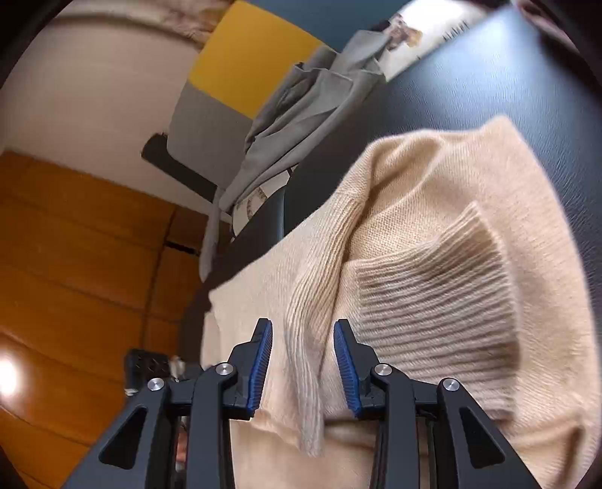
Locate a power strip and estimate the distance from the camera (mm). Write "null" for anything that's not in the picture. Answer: null
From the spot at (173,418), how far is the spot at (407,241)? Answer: The spot at (173,418) and the spot at (407,241) sit about 138 mm from each other.
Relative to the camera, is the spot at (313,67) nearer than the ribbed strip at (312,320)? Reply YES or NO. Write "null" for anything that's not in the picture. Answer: NO
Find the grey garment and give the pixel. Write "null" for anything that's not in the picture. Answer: (301,124)
